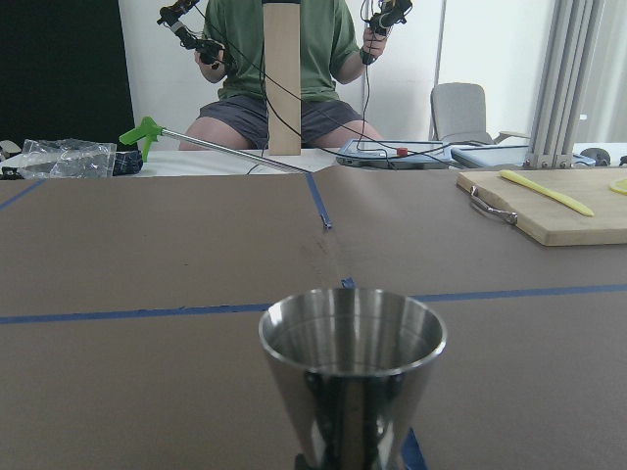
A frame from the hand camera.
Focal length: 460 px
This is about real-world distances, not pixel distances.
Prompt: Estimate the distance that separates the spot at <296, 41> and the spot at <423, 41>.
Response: It comes to 156.4 centimetres.

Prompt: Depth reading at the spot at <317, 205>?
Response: Approximately 58.3 centimetres.

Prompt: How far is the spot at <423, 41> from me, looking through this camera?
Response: Close to 251.8 centimetres.

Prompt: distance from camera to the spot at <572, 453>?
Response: Looks like 22.8 centimetres.

